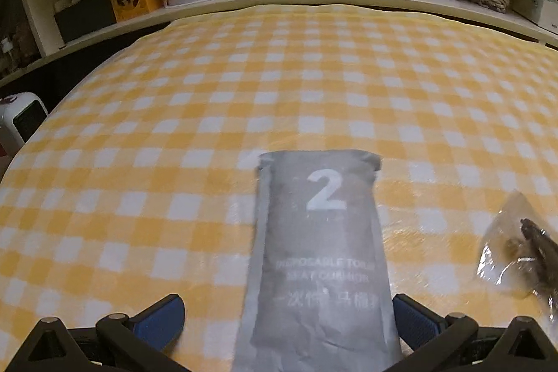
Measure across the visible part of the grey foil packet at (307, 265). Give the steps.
Physical span ≈ 7.5 cm
Endpoints: (249, 263), (387, 270)
Span in the image = √((387 - 249)² + (270 - 263)²) = 138 px
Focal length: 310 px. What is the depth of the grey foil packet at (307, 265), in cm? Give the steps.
Depth = focal length × physical span / span in the image = 310 × 7.5 / 138 = 16.8 cm
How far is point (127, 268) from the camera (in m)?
0.17
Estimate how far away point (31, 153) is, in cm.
22.6
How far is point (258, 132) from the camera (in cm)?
22.8
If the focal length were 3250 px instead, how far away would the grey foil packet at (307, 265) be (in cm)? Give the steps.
Depth = focal length × physical span / span in the image = 3250 × 7.5 / 138 = 176.6 cm
